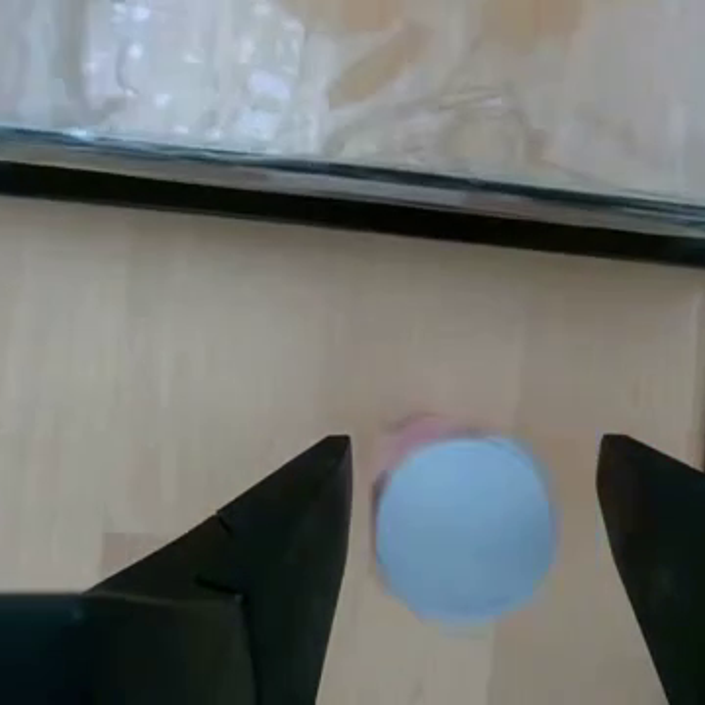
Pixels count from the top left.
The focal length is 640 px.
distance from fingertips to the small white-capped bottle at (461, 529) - 2.0 cm.
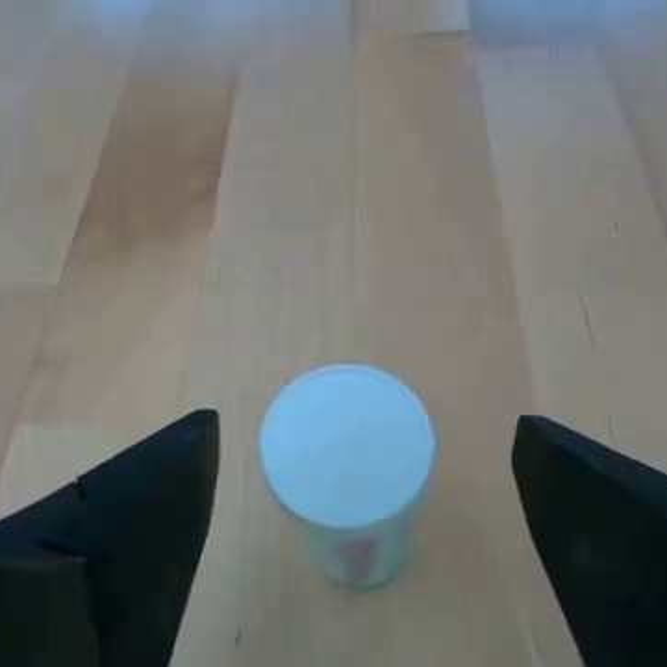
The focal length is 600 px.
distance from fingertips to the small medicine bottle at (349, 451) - 2.1 cm.
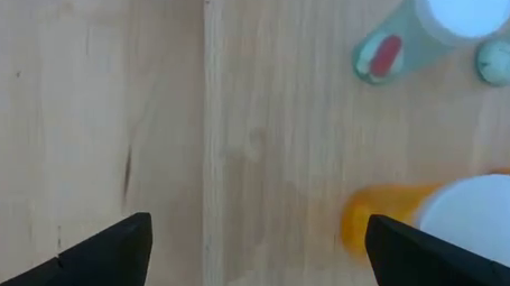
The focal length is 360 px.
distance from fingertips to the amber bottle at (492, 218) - 6.3 cm.
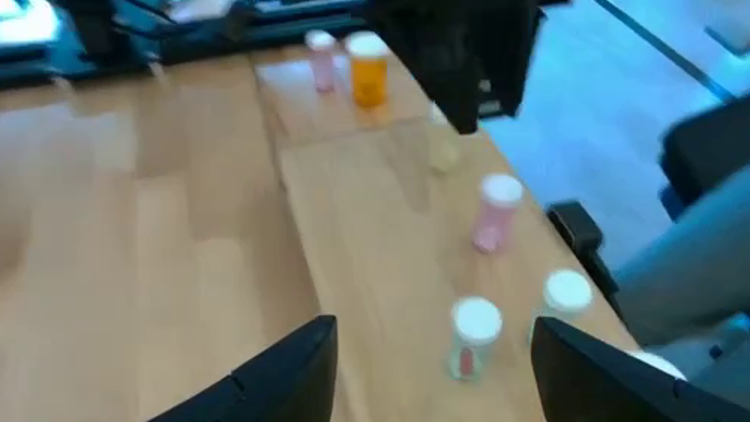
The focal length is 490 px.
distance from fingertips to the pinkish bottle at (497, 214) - 24.1 cm.
